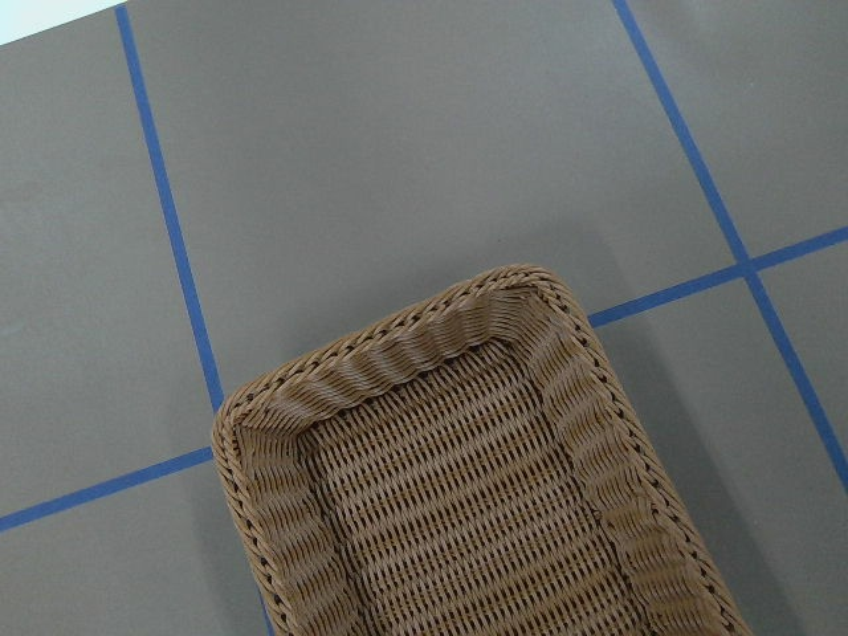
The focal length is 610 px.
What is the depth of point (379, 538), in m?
0.418
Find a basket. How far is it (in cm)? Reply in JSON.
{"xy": [448, 471], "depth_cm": 42.3}
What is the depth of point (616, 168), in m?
0.475
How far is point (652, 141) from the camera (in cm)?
47.8
